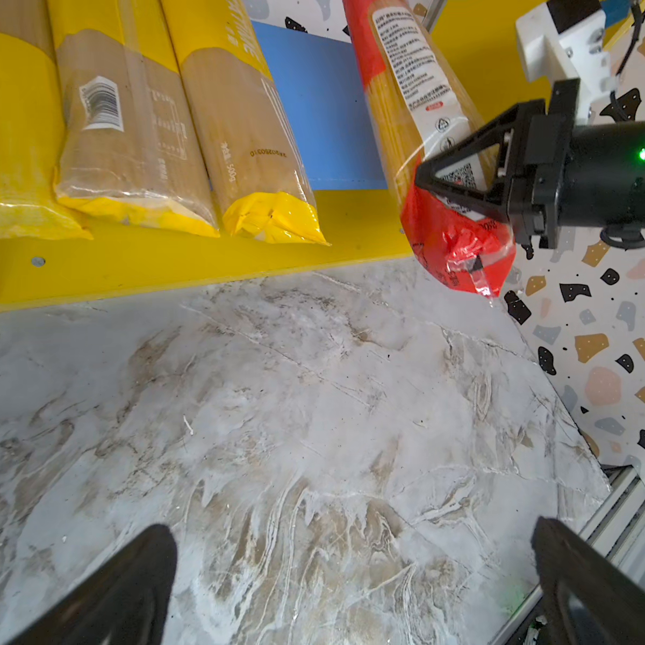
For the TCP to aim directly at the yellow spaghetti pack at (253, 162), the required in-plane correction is 3in to the left and 3in up.
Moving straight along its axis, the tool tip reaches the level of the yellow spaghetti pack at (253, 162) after 8in.
